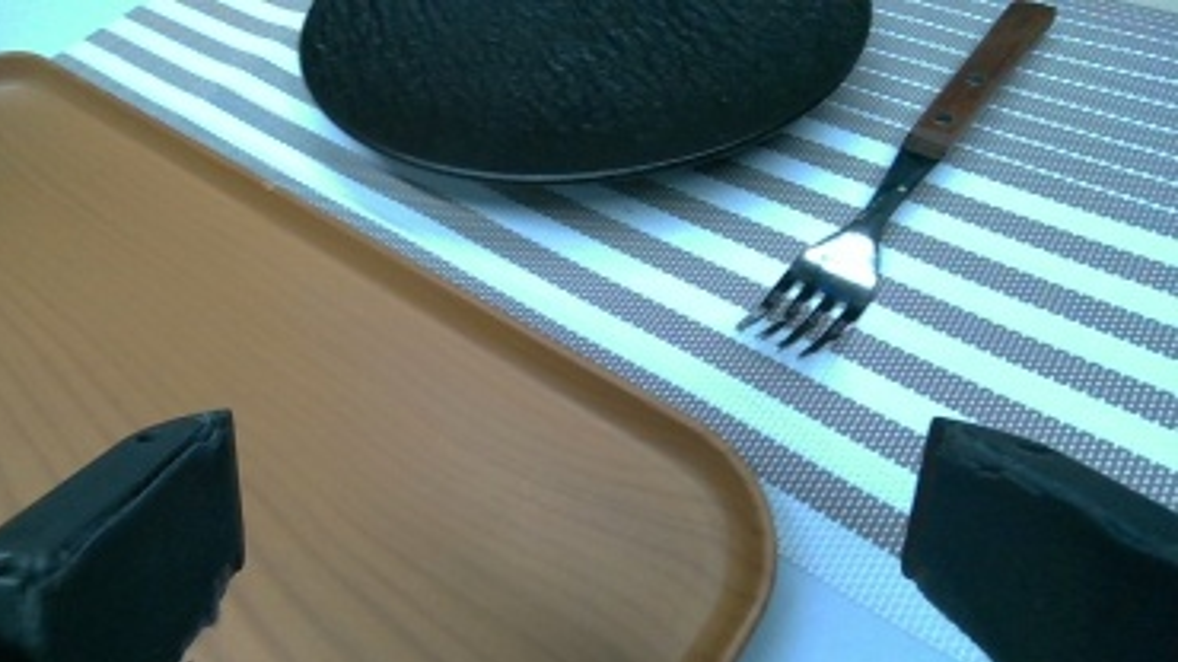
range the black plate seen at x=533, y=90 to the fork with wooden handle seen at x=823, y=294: 5 inches.
